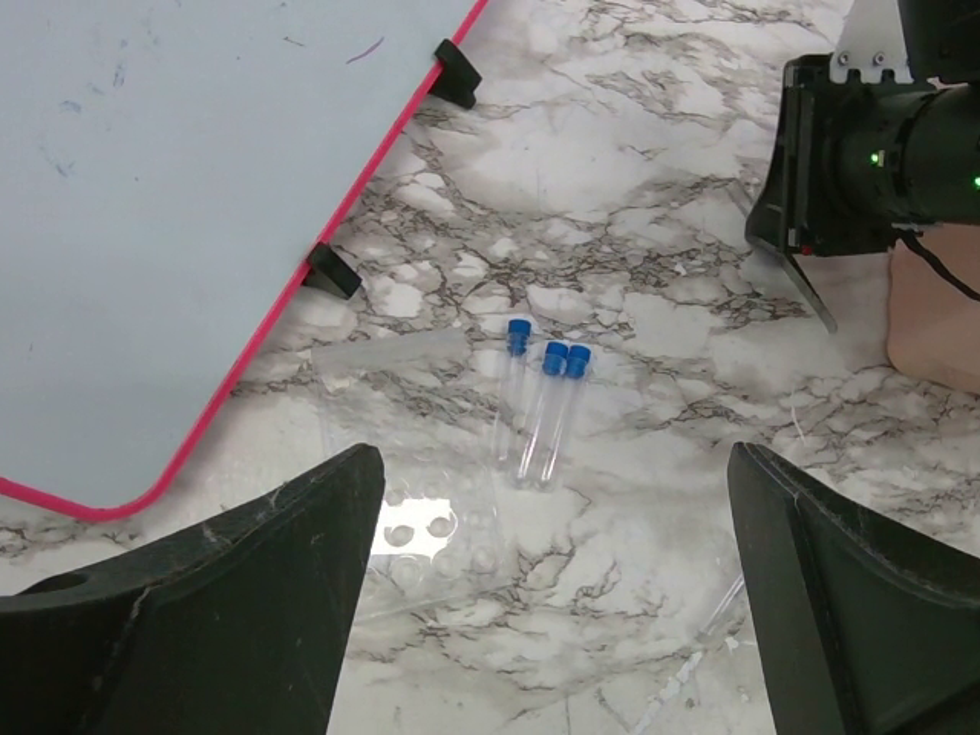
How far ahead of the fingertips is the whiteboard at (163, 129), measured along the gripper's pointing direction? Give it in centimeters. Approx. 18.4 cm
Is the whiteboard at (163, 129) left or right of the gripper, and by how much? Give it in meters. 0.176 m to the left
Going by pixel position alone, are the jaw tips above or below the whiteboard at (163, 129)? Below
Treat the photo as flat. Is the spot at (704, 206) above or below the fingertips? Above
